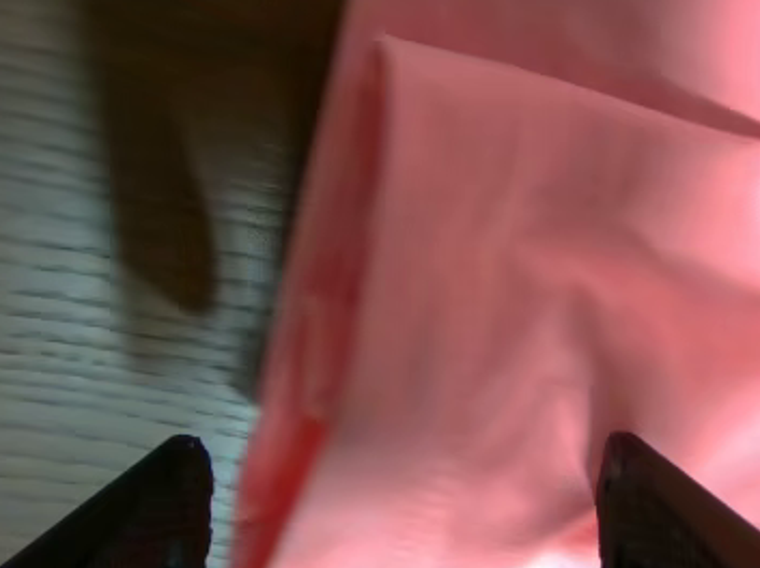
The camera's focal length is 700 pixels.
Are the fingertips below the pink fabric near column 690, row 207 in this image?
Yes.

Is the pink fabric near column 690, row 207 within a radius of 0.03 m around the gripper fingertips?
No.

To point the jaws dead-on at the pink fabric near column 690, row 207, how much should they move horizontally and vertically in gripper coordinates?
0.050 m to the right / 0.023 m up.

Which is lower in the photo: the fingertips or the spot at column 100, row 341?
The fingertips.

